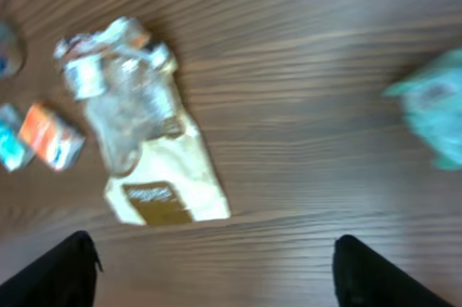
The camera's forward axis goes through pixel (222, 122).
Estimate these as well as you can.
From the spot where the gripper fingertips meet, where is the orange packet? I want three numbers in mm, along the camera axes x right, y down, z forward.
(-205, -20, 317)
